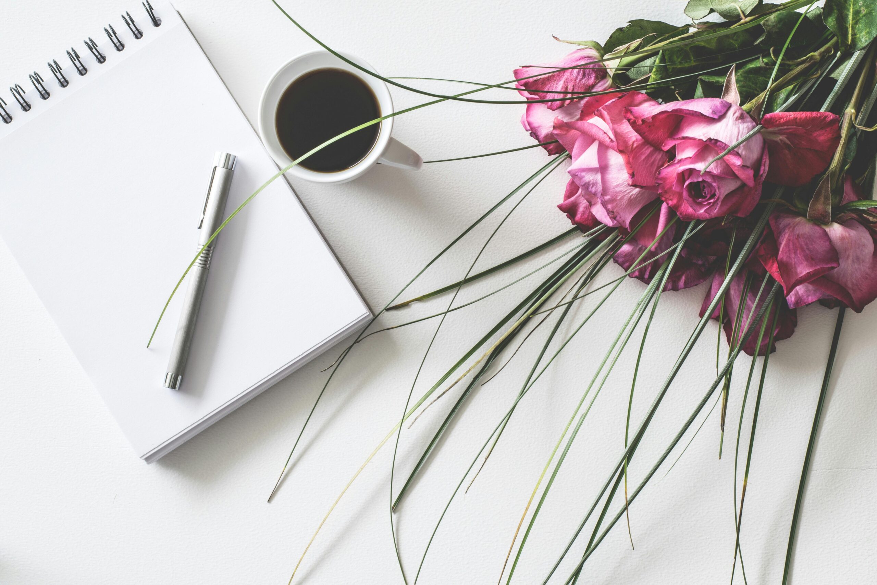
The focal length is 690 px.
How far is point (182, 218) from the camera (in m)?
0.41
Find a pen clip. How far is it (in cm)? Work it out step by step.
Position in the image: (207, 196)
Edge pixels: (199, 229), (215, 165)
Size in the image = √((215 - 199)² + (229 - 165)²) = 66 px
Actual size ≈ 3.9 cm
Distance = focal length × actual size / size in the image = 690 × 3.9 / 66 = 40.8 cm
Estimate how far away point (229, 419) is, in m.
0.43
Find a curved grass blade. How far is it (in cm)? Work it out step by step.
Position in the image: (395, 296)
Edge pixels: (268, 499), (560, 154)
Size in the image = √((560 - 268)² + (499 - 154)²) = 452 px
Actual size ≈ 24.8 cm
Distance = focal length × actual size / size in the image = 690 × 24.8 / 452 = 37.9 cm
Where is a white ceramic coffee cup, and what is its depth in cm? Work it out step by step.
Position in the image: (383, 139)
Edge pixels: (268, 83), (420, 166)
Size in the image = √((420 - 268)² + (166 - 83)²) = 173 px
Actual size ≈ 9.4 cm
Distance = focal length × actual size / size in the image = 690 × 9.4 / 173 = 37.5 cm
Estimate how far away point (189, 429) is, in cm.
41.5
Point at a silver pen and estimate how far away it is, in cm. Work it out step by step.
Position in the image: (201, 265)
Edge pixels: (171, 388), (227, 153)
Size in the image = √((227 - 171)² + (388 - 153)²) = 242 px
Actual size ≈ 14.2 cm
Distance = focal length × actual size / size in the image = 690 × 14.2 / 242 = 40.5 cm
